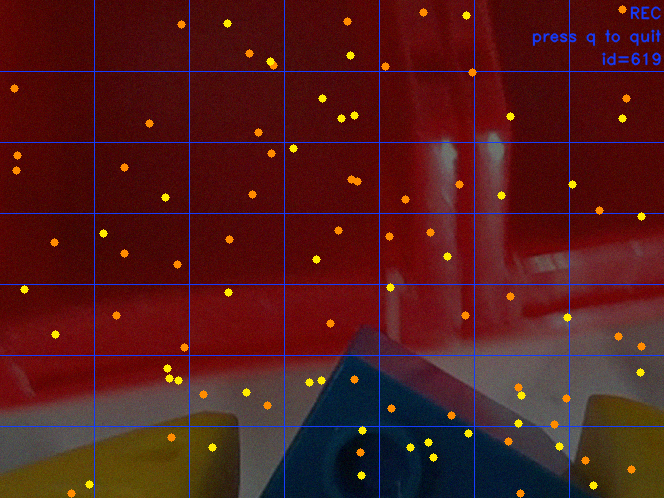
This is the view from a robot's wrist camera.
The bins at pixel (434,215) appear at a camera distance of 6.6 inches.
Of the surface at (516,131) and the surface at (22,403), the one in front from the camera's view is the surface at (22,403).
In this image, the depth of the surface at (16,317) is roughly 7.2 inches.
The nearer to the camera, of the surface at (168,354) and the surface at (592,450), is the surface at (592,450).
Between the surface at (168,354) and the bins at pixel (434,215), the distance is 2.9 inches.
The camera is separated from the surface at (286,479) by 3.0 inches.
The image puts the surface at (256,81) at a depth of 9.5 inches.
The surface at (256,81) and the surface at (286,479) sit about 7.2 inches from each other.
